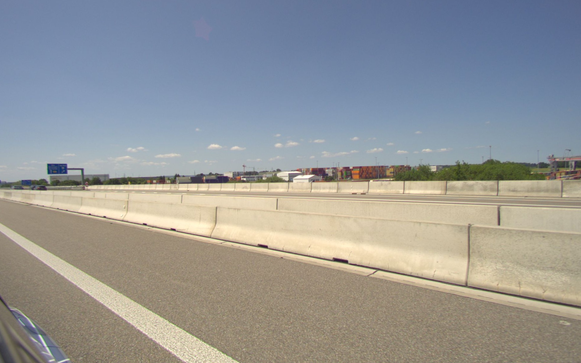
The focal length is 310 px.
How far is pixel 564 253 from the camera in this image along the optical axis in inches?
147

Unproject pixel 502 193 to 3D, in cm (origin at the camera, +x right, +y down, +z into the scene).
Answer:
(1508, 80, 2240)

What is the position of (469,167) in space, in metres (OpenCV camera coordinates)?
(42.31, -3.22, 74.53)

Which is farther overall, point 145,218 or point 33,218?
point 33,218

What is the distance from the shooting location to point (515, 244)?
4.05 metres

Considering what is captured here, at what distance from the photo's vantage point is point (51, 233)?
9544mm

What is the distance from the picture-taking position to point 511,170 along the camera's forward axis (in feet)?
211

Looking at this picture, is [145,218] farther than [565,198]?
No

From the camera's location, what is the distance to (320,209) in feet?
29.2

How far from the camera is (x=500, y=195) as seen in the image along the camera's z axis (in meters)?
22.4

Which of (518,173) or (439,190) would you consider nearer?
(439,190)

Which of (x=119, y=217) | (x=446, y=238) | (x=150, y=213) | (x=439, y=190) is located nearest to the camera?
(x=446, y=238)

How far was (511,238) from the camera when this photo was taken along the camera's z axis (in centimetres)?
407

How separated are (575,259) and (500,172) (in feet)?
240

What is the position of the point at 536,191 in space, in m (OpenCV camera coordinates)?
(16.35, 0.65, 21.02)

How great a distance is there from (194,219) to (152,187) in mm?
62838

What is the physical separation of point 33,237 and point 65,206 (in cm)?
1067

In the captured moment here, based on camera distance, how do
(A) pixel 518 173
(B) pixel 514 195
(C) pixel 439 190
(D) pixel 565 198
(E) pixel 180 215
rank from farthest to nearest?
(A) pixel 518 173, (C) pixel 439 190, (B) pixel 514 195, (D) pixel 565 198, (E) pixel 180 215

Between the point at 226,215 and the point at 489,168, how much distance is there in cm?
7615

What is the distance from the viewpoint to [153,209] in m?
10.6

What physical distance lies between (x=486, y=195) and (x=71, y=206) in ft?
89.4

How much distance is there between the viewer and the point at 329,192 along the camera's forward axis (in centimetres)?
3297

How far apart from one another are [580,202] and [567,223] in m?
15.9
